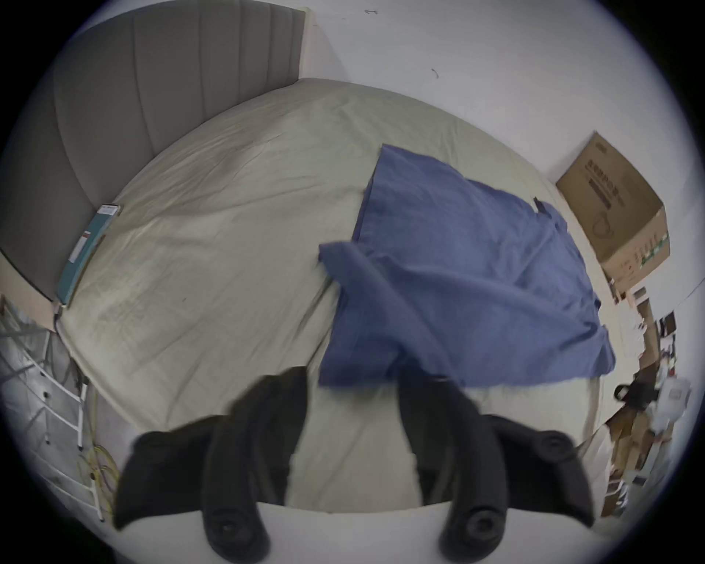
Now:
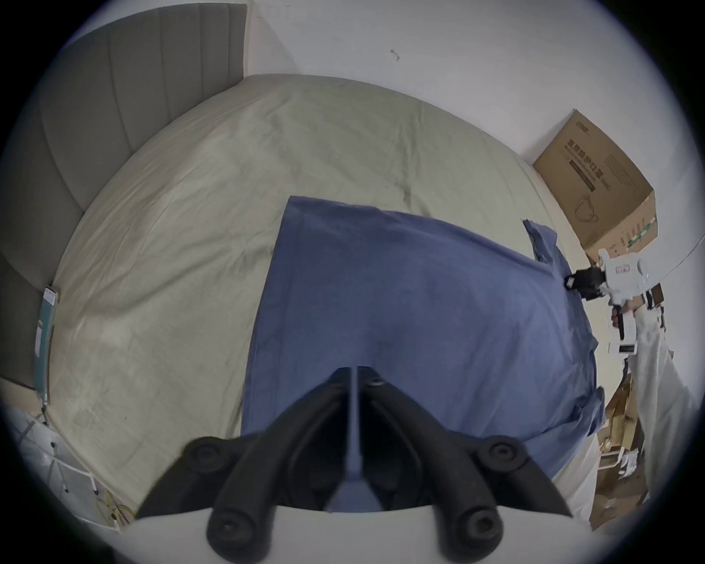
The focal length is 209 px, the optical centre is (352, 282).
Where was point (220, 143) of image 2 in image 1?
[299, 121]
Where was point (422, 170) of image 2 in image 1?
[460, 166]
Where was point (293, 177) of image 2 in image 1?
[366, 152]
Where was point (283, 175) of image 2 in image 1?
[358, 150]
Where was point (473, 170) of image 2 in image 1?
[501, 175]
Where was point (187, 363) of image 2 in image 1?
[279, 250]
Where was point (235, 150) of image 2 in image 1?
[314, 128]
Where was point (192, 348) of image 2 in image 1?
[286, 240]
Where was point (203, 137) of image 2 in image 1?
[281, 115]
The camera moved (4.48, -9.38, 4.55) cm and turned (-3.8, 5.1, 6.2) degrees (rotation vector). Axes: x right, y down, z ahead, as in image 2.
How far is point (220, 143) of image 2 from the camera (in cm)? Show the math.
In image 1: (299, 121)
Lens distortion: too large to triangulate
Estimated depth ≈ 23.6 cm
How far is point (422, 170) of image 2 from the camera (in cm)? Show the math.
In image 1: (460, 166)
Lens distortion: too large to triangulate
Estimated depth ≈ 30.0 cm
